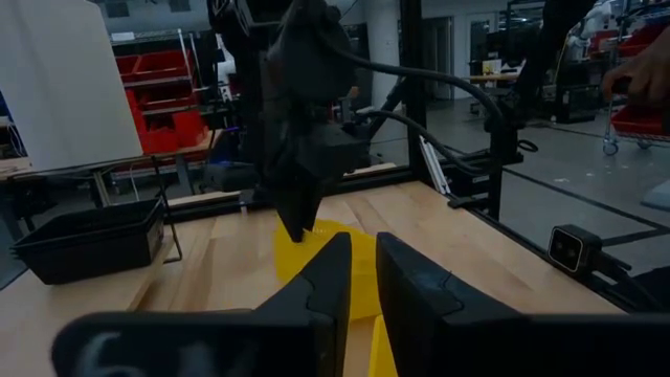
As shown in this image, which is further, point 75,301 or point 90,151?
point 90,151

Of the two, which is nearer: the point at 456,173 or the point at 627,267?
the point at 627,267

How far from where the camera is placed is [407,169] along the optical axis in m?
0.826

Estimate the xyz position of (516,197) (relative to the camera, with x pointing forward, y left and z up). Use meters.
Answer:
(2.557, -1.356, -0.043)

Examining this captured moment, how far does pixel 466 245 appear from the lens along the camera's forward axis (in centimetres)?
50.9

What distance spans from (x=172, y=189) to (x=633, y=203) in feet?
11.778

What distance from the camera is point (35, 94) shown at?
49.8 cm

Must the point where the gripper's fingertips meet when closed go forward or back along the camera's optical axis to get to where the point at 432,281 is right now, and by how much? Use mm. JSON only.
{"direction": "back", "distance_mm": 37}

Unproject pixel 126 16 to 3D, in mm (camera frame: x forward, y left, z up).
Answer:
(3626, 2289, 1898)

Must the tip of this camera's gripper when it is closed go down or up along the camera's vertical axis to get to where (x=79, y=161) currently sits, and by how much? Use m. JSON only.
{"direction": "up", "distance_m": 0.066}

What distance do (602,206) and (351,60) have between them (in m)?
2.639

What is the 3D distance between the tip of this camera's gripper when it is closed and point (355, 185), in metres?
0.686

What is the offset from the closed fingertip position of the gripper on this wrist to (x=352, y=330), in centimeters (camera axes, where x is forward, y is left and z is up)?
(25.5, -0.6, -13.0)

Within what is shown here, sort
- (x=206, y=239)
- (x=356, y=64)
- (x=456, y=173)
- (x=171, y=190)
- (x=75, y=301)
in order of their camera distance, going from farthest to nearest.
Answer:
(x=171, y=190) > (x=456, y=173) > (x=206, y=239) > (x=75, y=301) > (x=356, y=64)

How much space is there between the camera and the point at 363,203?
2.348 ft

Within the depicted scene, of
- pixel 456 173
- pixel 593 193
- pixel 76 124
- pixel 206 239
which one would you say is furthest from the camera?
pixel 593 193

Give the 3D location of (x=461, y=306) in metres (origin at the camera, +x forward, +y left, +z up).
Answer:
(0.062, -0.023, -0.021)

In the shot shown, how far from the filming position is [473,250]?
49.4 centimetres

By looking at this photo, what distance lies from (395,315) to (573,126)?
17.058 feet

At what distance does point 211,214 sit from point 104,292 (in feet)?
1.123

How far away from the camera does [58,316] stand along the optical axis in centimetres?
38.0

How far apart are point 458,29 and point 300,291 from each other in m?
5.088

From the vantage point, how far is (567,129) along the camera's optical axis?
426.6 centimetres

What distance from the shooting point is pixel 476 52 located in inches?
175.80

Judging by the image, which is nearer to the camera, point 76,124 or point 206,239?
point 76,124

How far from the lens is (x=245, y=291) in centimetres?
45.8

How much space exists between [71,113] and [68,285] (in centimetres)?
26.1
